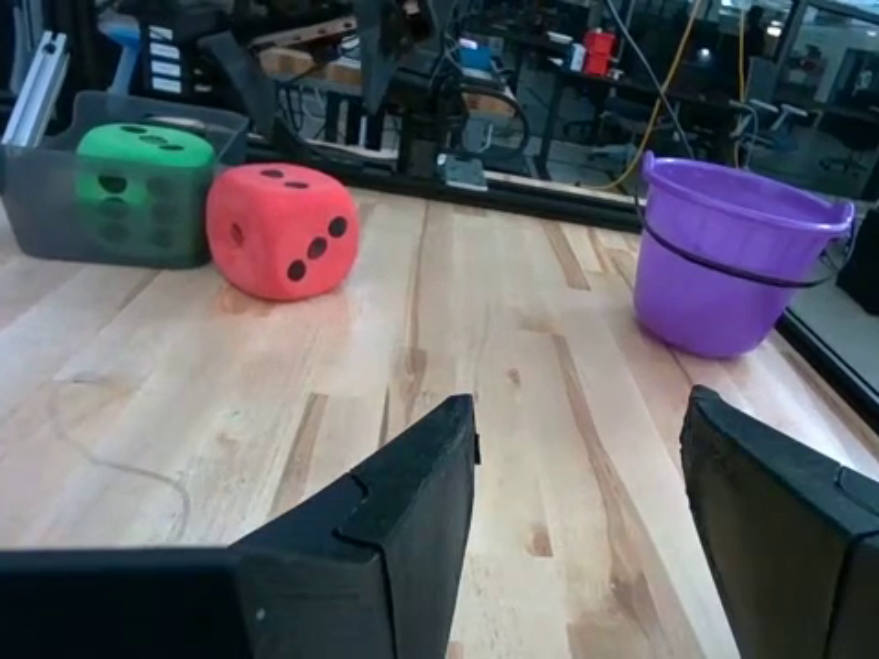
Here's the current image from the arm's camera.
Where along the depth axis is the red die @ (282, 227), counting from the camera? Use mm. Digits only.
405
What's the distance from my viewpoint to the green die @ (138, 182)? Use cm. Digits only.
40.4
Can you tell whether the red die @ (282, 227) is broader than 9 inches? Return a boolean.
False
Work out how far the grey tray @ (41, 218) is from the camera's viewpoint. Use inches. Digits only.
16.0
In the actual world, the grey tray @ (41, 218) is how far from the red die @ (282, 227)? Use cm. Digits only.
17.0
